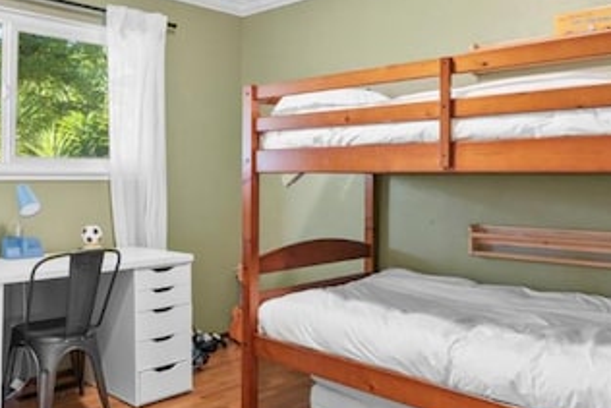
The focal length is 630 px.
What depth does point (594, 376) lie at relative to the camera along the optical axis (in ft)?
6.60

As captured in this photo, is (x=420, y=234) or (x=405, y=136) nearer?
(x=405, y=136)

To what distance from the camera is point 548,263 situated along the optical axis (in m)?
3.19

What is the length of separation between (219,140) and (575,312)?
2.51 meters

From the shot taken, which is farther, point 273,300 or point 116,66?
point 116,66

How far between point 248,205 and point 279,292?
457mm

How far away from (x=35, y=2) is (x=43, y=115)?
61cm

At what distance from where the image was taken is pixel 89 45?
3583 mm

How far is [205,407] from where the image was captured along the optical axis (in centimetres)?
317

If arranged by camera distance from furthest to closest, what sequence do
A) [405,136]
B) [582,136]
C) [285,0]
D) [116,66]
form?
[285,0] → [116,66] → [405,136] → [582,136]

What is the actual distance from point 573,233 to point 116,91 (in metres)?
2.49

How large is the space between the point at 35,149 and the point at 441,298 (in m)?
2.26

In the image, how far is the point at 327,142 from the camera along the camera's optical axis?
107 inches

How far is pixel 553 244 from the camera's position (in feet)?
10.3

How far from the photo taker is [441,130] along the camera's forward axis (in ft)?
7.74

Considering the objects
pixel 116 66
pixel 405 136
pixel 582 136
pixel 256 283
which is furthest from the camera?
pixel 116 66

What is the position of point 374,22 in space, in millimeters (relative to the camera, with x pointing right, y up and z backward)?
(387, 1071, -3798)

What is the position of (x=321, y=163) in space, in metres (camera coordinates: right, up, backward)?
(0.06, 0.17, -2.74)

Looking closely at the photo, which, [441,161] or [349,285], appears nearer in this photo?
[441,161]

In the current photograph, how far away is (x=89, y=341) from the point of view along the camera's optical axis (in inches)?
111

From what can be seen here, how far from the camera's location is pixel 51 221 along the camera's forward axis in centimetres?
338

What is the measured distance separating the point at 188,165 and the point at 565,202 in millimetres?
2243

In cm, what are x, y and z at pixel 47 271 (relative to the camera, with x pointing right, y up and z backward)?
(-117, -31, -274)
